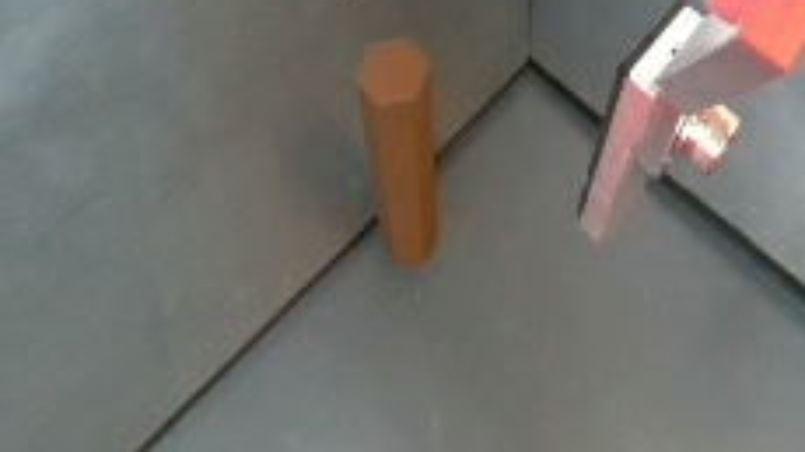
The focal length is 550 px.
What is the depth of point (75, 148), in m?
0.246
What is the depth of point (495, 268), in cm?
31.1
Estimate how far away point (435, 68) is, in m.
0.336
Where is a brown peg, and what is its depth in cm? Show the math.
Position in the image: (393, 78)
Opposite edges: (369, 154), (432, 150)
Size in the image = √((432 - 369)² + (154 - 150)²) = 63 px
Physical size ≈ 3.0 cm
Distance from the camera = focal length × physical size / size in the image = 550 × 3.0 / 63 = 26.2 cm
